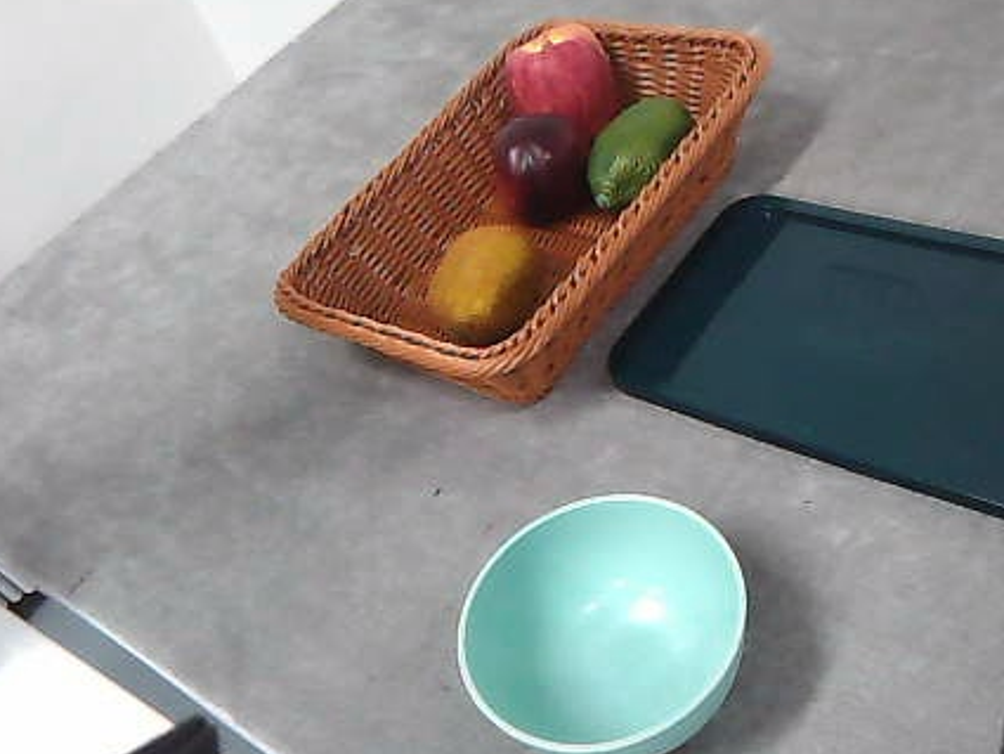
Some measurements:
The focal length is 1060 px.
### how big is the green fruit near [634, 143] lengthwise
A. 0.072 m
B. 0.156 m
A

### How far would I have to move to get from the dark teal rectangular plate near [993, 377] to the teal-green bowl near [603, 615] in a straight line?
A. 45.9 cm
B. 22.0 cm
B

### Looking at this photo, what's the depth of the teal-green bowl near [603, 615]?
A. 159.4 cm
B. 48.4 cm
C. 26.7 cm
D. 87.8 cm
B

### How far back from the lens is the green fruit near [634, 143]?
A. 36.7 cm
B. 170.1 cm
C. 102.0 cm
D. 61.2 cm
D

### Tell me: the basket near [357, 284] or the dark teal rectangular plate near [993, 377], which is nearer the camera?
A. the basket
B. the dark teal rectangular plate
B

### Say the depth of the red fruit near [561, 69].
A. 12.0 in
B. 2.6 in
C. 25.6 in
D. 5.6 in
C

